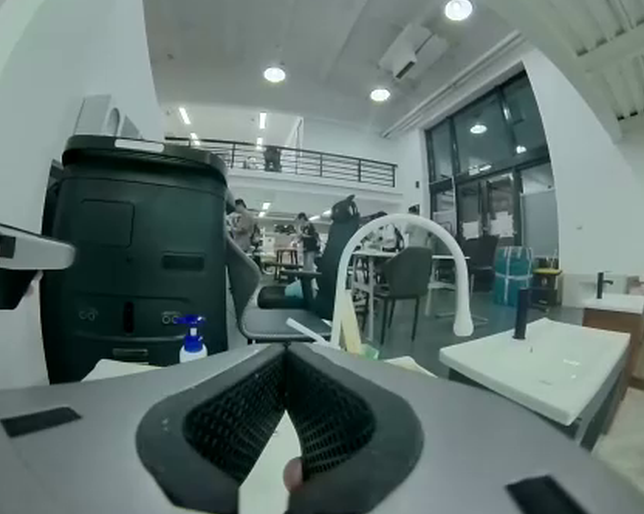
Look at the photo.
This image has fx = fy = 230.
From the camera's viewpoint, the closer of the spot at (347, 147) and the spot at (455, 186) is the spot at (455, 186).
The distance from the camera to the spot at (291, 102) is 5.47 m.
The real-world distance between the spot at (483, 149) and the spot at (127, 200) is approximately 5.92 m.
